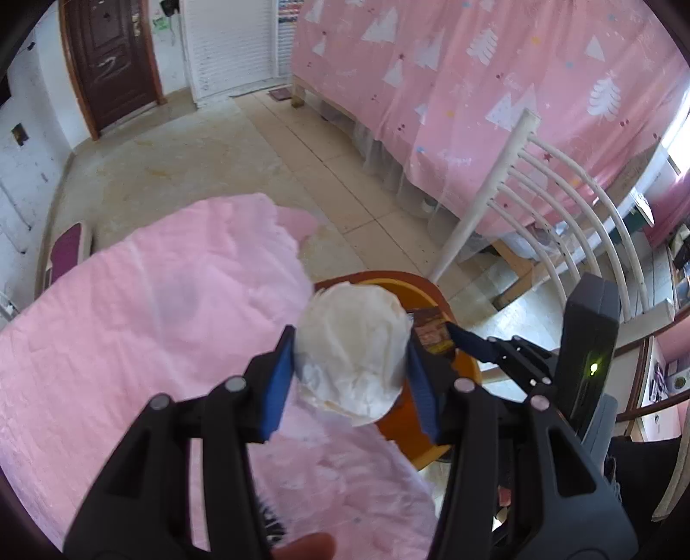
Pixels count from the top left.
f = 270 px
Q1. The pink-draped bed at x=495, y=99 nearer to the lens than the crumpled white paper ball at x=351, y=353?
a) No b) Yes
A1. a)

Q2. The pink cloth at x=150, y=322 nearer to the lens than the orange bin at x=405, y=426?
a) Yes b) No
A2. a)

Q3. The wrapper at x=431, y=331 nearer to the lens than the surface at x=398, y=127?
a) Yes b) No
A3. a)

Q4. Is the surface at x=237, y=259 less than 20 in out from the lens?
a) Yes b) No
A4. a)

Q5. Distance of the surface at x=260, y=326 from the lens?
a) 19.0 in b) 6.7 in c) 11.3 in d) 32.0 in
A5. b)

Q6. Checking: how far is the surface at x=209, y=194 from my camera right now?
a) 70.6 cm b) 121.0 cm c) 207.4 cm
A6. b)

